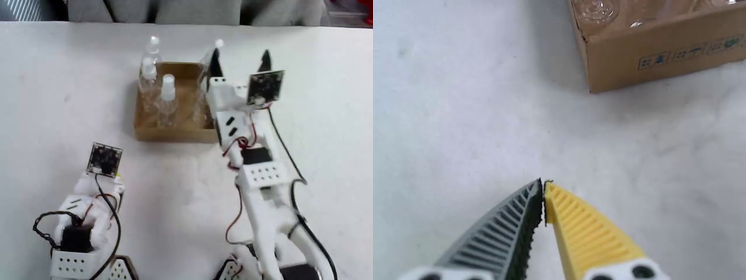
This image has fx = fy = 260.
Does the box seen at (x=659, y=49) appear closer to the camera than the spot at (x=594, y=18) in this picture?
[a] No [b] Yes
[b]
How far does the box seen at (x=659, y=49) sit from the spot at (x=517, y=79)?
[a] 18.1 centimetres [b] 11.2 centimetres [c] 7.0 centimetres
[b]
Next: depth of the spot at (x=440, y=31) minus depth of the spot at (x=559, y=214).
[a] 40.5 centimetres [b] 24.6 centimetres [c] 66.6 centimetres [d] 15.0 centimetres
[d]
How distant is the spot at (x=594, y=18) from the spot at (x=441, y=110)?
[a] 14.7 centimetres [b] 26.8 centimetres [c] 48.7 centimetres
[a]
